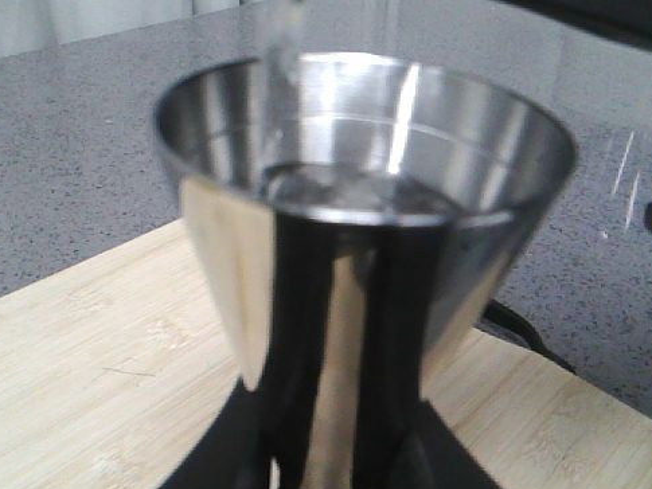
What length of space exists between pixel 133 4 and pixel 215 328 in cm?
46.1

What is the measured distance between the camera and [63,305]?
0.935ft

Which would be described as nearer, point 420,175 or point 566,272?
point 420,175

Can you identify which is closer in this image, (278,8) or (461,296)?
(461,296)

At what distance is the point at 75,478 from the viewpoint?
8.58 inches

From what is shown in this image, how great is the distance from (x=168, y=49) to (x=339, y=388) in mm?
572

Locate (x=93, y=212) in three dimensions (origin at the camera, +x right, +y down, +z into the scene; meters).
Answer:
(-0.131, -0.018, 0.374)

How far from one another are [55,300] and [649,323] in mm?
273

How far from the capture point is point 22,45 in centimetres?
57.3

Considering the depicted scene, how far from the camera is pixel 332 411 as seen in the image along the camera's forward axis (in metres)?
0.079

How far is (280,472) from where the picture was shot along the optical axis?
0.084 m

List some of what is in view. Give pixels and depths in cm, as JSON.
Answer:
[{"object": "jigger", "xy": [362, 192], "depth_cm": 10.4}]

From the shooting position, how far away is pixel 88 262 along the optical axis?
31.0 cm

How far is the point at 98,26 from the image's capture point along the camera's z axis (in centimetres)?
62.2

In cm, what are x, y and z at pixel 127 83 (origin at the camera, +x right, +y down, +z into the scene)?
(-15.8, -12.8, 52.7)

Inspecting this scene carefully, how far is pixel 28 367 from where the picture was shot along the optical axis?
10.05 inches

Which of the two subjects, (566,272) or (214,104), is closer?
(214,104)
